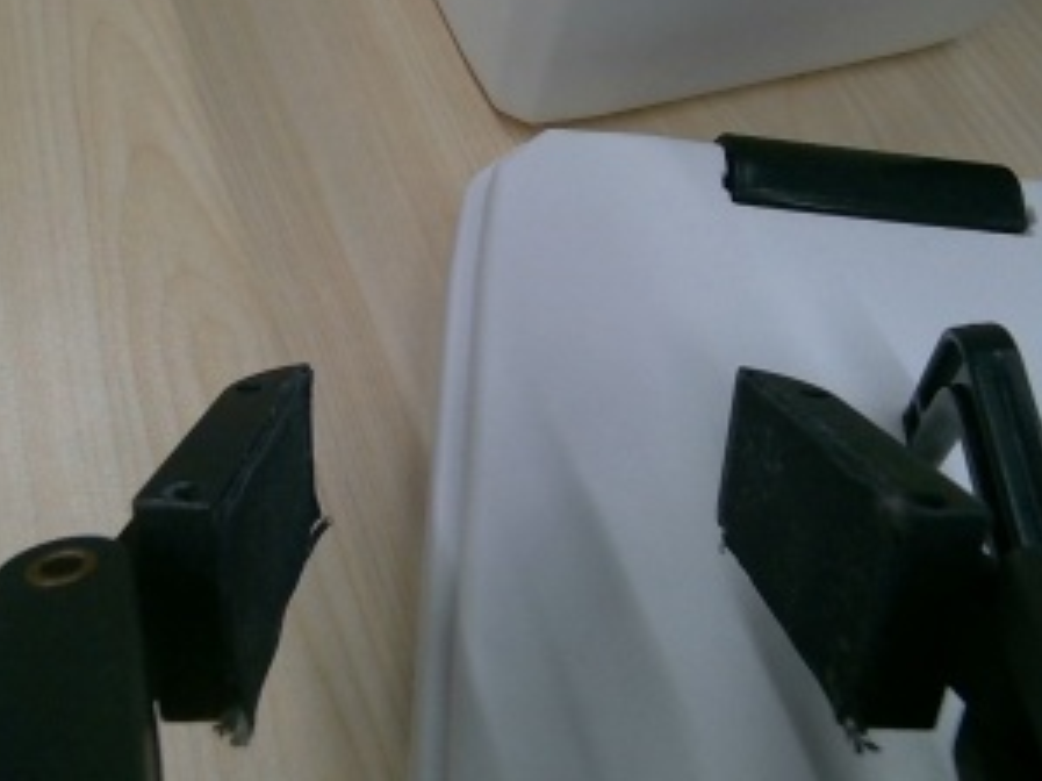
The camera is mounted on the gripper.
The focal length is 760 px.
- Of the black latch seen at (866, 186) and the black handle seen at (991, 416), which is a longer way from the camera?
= black latch
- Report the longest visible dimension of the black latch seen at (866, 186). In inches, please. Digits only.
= 2.6
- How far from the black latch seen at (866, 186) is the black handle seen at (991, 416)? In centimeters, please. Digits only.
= 9.5
